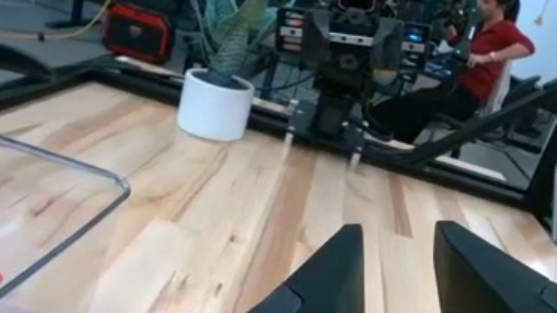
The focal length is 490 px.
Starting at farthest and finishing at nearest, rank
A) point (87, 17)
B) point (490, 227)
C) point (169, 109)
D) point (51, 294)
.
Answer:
point (87, 17) → point (169, 109) → point (490, 227) → point (51, 294)

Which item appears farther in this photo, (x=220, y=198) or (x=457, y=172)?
(x=457, y=172)

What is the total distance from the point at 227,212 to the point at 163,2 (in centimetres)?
400.3

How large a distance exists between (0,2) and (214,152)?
4715mm

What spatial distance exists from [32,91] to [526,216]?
71.9 cm

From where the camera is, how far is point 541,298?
6.3 cm

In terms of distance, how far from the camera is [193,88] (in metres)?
0.667

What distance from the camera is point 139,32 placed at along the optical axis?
12.570 ft

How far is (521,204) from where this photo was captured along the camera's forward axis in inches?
29.25

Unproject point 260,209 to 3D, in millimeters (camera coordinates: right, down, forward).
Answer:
(-17, 57, 529)

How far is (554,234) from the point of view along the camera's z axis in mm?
667

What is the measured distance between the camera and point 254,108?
31.67 inches

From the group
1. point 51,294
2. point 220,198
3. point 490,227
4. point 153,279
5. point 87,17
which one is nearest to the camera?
point 51,294

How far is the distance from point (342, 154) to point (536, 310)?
0.701m

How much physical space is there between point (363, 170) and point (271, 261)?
31.6 centimetres

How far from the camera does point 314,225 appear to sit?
0.525 meters

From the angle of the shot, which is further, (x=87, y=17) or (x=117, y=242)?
(x=87, y=17)

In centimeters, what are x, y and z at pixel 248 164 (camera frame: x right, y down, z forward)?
(-3.6, 1.1, 63.4)

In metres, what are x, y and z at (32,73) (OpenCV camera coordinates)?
(-0.307, -0.105, 0.665)

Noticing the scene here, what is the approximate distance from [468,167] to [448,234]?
0.820 m

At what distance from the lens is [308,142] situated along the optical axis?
755 millimetres

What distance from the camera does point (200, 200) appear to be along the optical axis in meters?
0.516
